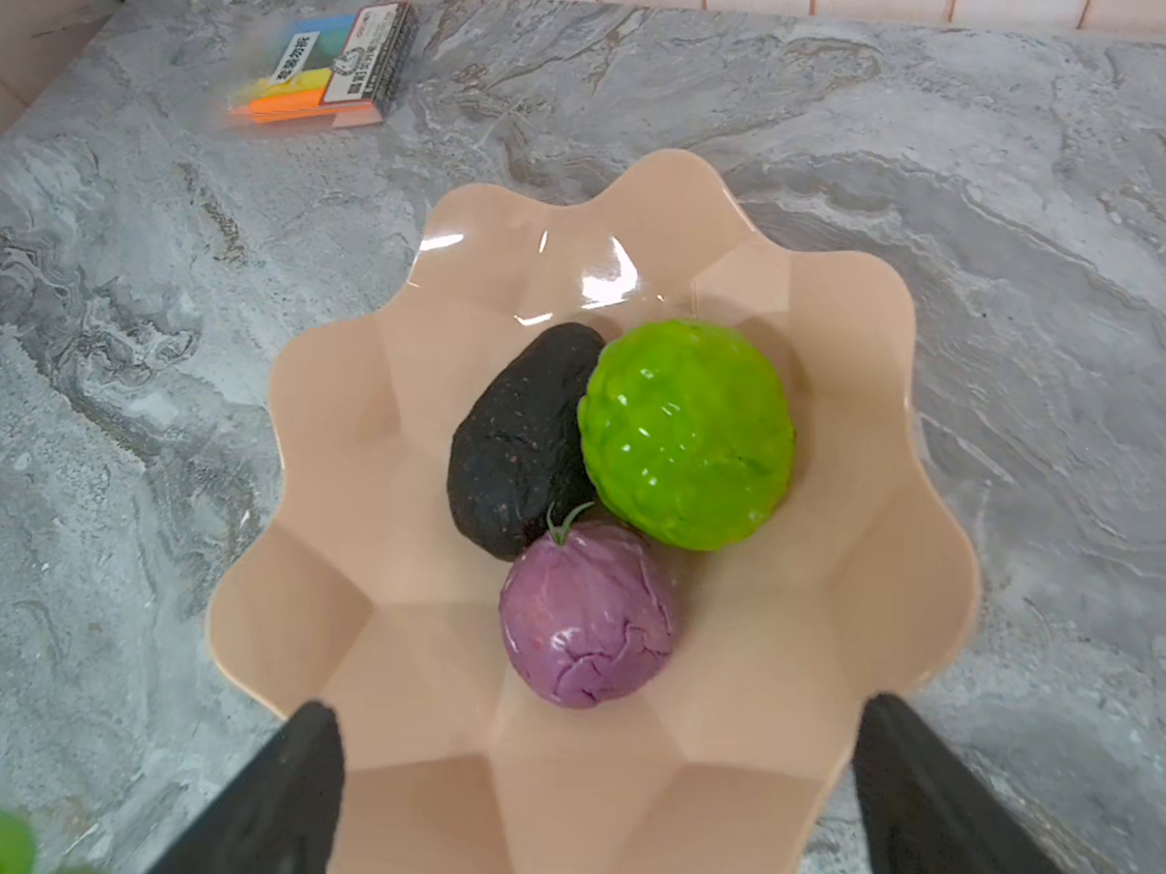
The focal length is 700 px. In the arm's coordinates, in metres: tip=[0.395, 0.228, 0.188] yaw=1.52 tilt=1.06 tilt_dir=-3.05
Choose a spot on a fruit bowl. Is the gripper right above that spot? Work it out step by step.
Fruit bowl: pixel (635, 812)
Where the gripper would land: (714, 790)
Gap right in the picture: about -0.025 m
Gap up in the picture: about -0.005 m
Picture right, in the arm's axes = (cos(yaw), sin(yaw)) = (cos(1.52), sin(1.52)) = (0.051, 0.999)
Picture up, in the arm's axes = (-sin(yaw), cos(yaw)) = (-0.999, 0.051)
Move = gap right * picture right + gap up * picture up = -0.025 * (0.051, 0.999) + (-0.005) * (-0.999, 0.051) = (0.004, -0.025) m
New position = tip + move = (0.395, 0.228) + (0.004, -0.025) = (0.399, 0.203) m
Distance to move = sqrt(0.004^2 + (-0.025)^2) = 0.025 m
Lined up (within 0.02 m)? 0.025 >= 0.02, so no
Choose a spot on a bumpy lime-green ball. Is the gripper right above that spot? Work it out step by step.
Bumpy lime-green ball: pixel (684, 415)
Where the gripper would land: (714, 790)
Gap right in the picture: about 0.002 m
Gap up in the picture: about 0.092 m
Picture right, in the arm's axes = (cos(yaw), sin(yaw)) = (cos(1.52), sin(1.52)) = (0.051, 0.999)
Picture up, in the arm's axes = (-sin(yaw), cos(yaw)) = (-0.999, 0.051)
Move = gap right * picture right + gap up * picture up = 0.002 * (0.051, 0.999) + 0.092 * (-0.999, 0.051) = (-0.092, 0.007) m
New position = tip + move = (0.395, 0.228) + (-0.092, 0.007) = (0.303, 0.235) m
Distance to move = sqrt((-0.092)^2 + 0.007^2) = 0.092 m
Lined up (within 0.02 m)? 0.092 >= 0.02, so no
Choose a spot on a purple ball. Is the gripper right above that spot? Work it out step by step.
Purple ball: pixel (587, 596)
Where the gripper would land: (714, 790)
Gap right in the picture: about -0.033 m
Gap up in the picture: about 0.048 m
Picture right, in the arm's axes = (cos(yaw), sin(yaw)) = (cos(1.52), sin(1.52)) = (0.051, 0.999)
Picture up, in the arm's axes = (-sin(yaw), cos(yaw)) = (-0.999, 0.051)
Move = gap right * picture right + gap up * picture up = -0.033 * (0.051, 0.999) + 0.048 * (-0.999, 0.051) = (-0.050, -0.031) m
New position = tip + move = (0.395, 0.228) + (-0.050, -0.031) = (0.345, 0.197) m
Distance to move = sqrt((-0.050)^2 + (-0.031)^2) = 0.059 m
Lined up (within 0.02 m)? 0.059 >= 0.02, so no
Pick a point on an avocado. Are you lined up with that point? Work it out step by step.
Avocado: pixel (518, 479)
Where the gripper would land: (714, 790)
Gap right in the picture: about -0.062 m
Gap up in the picture: about 0.089 m
Picture right, in the arm's axes = (cos(yaw), sin(yaw)) = (cos(1.52), sin(1.52)) = (0.051, 0.999)
Picture up, in the arm's axes = (-sin(yaw), cos(yaw)) = (-0.999, 0.051)
Move = gap right * picture right + gap up * picture up = -0.062 * (0.051, 0.999) + 0.089 * (-0.999, 0.051) = (-0.092, -0.057) m
New position = tip + move = (0.395, 0.228) + (-0.092, -0.057) = (0.303, 0.171) m
Distance to move = sqrt((-0.092)^2 + (-0.057)^2) = 0.108 m
Lined up (within 0.02 m)? 0.108 >= 0.02, so no
